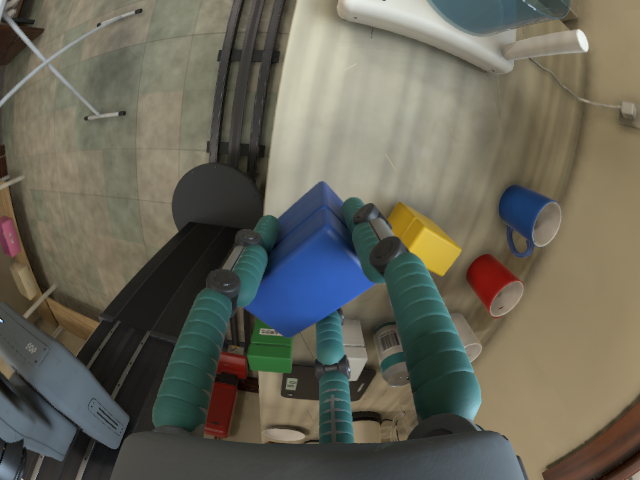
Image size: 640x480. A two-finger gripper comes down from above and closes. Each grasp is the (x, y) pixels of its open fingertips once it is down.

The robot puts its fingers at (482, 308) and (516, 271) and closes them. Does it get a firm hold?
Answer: Yes

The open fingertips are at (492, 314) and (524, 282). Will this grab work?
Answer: No

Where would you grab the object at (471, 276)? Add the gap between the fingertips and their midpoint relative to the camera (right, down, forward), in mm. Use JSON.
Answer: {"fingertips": [[480, 306], [515, 270]], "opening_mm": 90, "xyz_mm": [315, 87, 351]}

